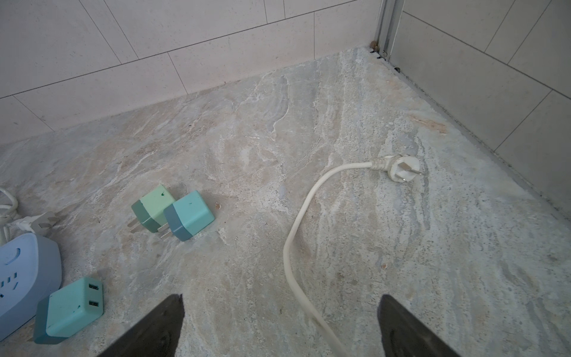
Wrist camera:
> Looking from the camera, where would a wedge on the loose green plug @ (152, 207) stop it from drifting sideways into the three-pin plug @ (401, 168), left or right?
right
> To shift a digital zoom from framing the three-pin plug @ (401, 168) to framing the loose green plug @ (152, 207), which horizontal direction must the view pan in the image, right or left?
left
